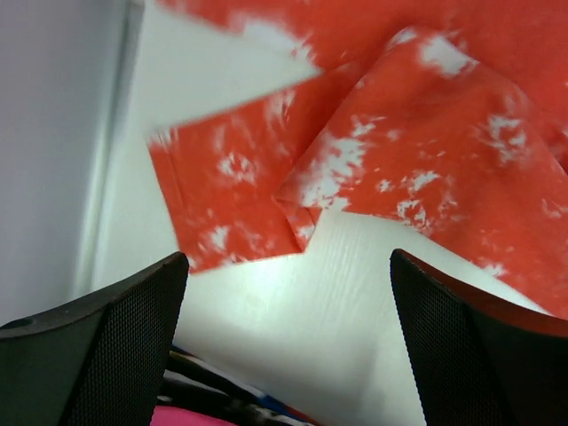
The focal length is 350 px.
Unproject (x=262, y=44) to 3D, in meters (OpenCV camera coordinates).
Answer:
(-0.023, -0.148, 0.302)

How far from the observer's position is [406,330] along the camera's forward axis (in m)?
0.128

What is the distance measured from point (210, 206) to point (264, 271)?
81mm

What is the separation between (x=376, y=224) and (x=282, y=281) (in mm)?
105

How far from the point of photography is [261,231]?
33.0cm

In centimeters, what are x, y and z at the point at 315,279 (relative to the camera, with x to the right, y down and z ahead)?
(2.6, 6.2, 33.5)

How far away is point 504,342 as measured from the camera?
2.72 inches

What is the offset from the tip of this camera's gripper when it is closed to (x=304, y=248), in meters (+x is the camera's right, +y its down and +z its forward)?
(0.017, 0.013, 0.180)

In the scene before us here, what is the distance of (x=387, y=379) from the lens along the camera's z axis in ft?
1.136

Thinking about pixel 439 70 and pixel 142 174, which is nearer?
pixel 439 70

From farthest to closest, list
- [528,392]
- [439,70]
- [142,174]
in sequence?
[142,174]
[439,70]
[528,392]

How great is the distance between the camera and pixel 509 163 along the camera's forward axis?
0.284 meters

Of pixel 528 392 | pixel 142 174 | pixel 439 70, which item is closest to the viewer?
pixel 528 392

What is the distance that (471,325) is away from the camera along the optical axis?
8.2 cm

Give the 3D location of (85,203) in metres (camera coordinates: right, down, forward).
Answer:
(-0.208, -0.011, 0.353)

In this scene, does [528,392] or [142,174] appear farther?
[142,174]

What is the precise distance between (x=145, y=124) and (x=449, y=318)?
0.313 meters

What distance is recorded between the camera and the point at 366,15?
0.931ft

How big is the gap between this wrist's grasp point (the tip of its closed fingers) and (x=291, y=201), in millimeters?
112

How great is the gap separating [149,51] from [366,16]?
0.635 feet

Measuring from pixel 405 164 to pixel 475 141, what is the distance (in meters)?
0.060

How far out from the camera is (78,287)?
1.226 feet

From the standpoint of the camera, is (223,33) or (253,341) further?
(253,341)

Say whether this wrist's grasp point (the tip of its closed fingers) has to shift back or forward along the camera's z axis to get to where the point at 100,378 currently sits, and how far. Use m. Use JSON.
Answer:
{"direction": "back", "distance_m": 0.067}

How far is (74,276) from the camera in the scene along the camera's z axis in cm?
37.5

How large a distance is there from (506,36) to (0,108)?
41.0 centimetres

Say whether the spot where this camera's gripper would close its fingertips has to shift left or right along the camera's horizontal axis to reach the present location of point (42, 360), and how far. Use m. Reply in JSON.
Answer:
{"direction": "left", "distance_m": 0.044}
